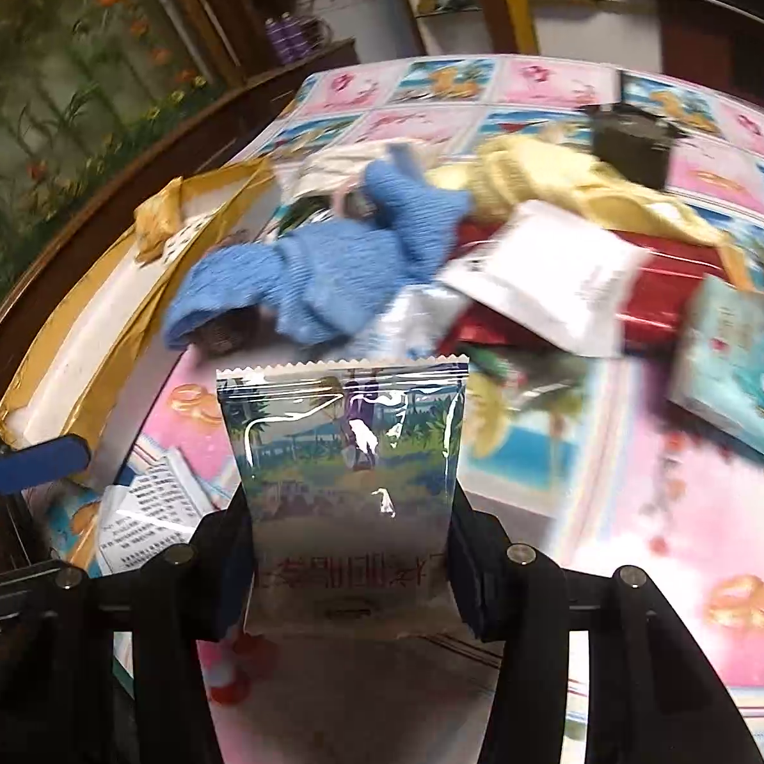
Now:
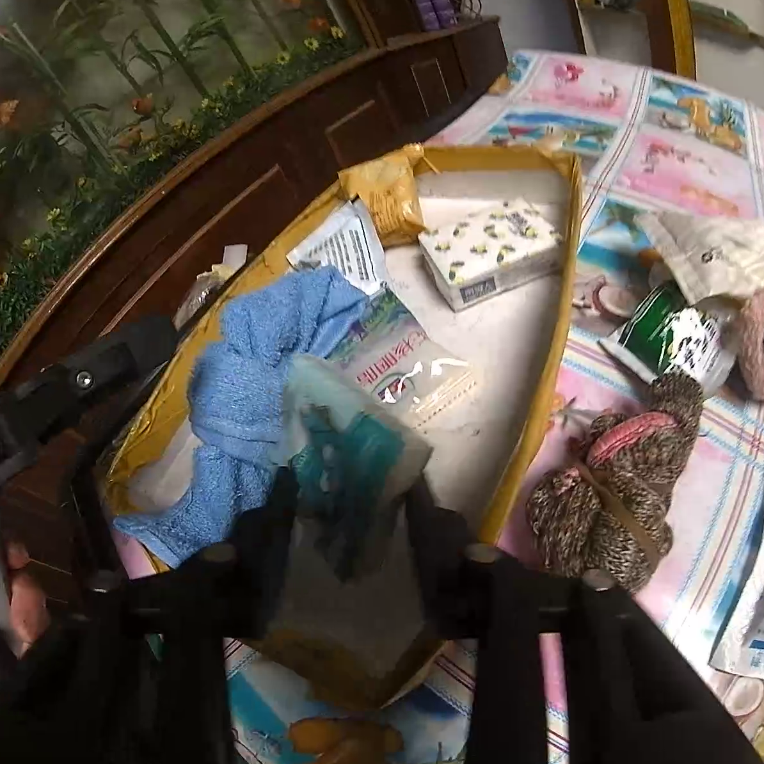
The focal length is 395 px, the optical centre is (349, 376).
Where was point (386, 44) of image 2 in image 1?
[245, 84]
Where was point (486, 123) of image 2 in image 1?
[263, 144]
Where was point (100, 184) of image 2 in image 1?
[8, 245]
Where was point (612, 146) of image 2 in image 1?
[343, 132]
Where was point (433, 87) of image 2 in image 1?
hidden
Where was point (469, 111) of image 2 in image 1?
[257, 136]
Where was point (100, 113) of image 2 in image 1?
[3, 182]
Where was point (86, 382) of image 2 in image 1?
moved
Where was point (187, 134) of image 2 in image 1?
[75, 193]
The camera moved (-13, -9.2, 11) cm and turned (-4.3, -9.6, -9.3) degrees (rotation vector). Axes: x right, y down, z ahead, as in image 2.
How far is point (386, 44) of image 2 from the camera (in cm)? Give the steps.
In image 1: (245, 84)
Lens distortion: too large to triangulate
Depth ≈ 94.8 cm
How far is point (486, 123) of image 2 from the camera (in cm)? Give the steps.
In image 1: (263, 144)
Lens distortion: too large to triangulate
Depth ≈ 33.4 cm
